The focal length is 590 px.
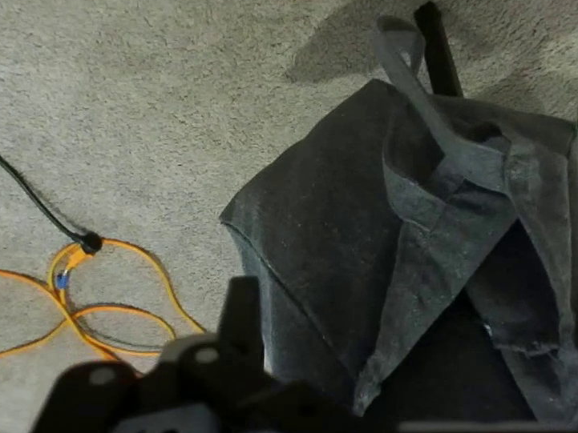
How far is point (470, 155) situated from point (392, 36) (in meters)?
0.173

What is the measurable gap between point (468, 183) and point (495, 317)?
8.7 centimetres

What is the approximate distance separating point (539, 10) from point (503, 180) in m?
0.460

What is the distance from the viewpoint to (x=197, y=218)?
1.013 m

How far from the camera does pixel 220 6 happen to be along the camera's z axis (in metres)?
0.759

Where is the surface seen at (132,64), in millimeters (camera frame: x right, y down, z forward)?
(-213, -208, 826)

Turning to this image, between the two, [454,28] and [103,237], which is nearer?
[454,28]

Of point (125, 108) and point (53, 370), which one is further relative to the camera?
point (53, 370)

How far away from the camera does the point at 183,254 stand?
1079 millimetres

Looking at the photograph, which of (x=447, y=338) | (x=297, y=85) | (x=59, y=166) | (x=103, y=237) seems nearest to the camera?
(x=447, y=338)

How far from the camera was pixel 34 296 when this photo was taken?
1.201 m

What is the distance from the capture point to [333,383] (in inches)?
13.49

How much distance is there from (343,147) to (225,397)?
387 millimetres

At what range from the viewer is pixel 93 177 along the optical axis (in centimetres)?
96.9

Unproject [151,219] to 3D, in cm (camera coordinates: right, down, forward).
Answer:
(-23.6, 0.6, 102.2)

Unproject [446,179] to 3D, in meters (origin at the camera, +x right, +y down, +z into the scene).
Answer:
(0.104, -0.024, 0.383)

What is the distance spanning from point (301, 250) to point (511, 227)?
142 mm

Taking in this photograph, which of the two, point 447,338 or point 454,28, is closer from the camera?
point 447,338

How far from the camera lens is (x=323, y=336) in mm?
365

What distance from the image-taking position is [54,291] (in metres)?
1.174

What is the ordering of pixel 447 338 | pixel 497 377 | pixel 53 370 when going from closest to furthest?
pixel 497 377, pixel 447 338, pixel 53 370

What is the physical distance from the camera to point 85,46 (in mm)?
815

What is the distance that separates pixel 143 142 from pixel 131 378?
2.750 ft
